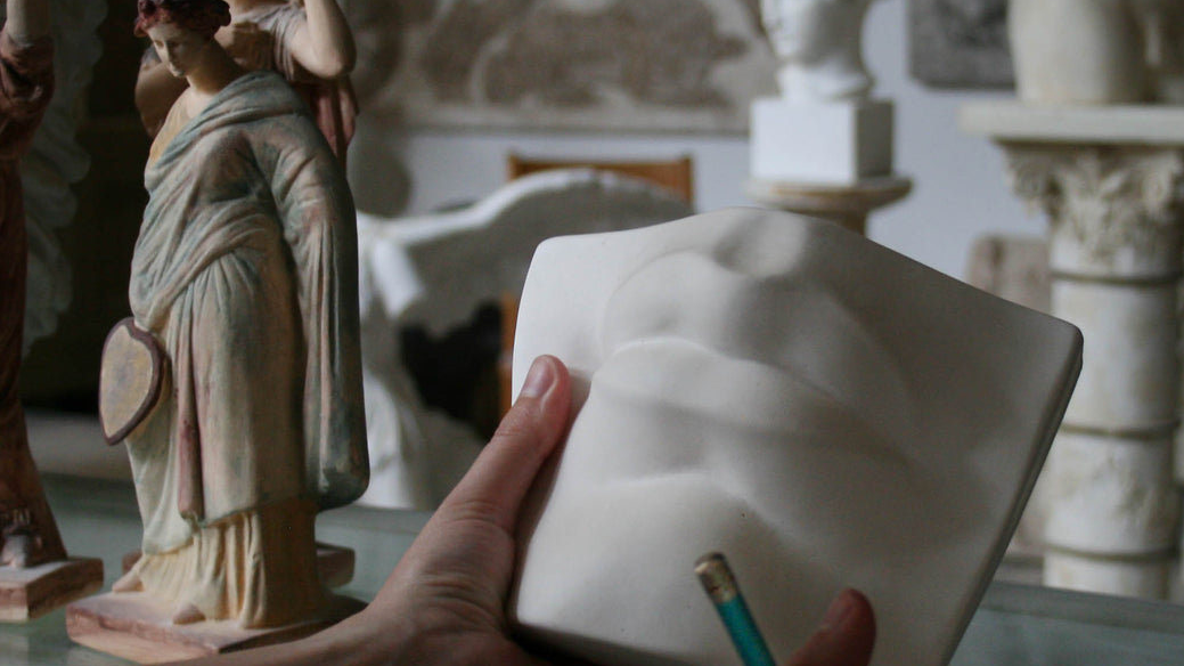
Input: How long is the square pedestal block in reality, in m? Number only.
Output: 0.14
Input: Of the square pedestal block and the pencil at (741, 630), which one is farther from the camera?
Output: square pedestal block
